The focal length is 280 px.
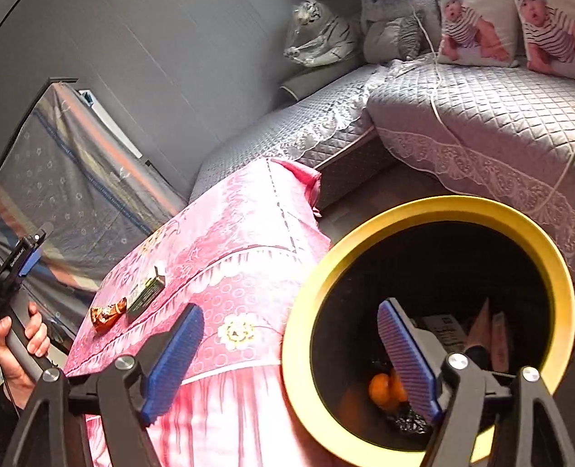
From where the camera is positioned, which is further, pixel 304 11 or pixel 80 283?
pixel 80 283

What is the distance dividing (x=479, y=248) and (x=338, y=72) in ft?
5.576

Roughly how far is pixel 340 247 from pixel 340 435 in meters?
0.203

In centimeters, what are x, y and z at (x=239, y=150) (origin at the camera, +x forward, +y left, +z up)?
(147.9, 26.2, 45.5)

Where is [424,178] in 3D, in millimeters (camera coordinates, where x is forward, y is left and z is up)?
(1070, -578, 231)

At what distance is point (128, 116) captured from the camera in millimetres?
1705

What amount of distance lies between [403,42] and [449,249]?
1343mm

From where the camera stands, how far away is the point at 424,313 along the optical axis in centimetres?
34.5

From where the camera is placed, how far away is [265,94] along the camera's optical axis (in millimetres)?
1869

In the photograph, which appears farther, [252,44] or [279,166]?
[252,44]

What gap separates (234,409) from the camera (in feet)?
0.679

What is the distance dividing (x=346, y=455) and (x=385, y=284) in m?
0.217

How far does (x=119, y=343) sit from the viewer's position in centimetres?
42.5

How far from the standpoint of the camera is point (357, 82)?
4.156 feet

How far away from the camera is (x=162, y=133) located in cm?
183.7

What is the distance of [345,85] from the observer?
4.469 ft

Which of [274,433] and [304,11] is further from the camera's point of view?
[304,11]

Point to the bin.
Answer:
(559, 269)
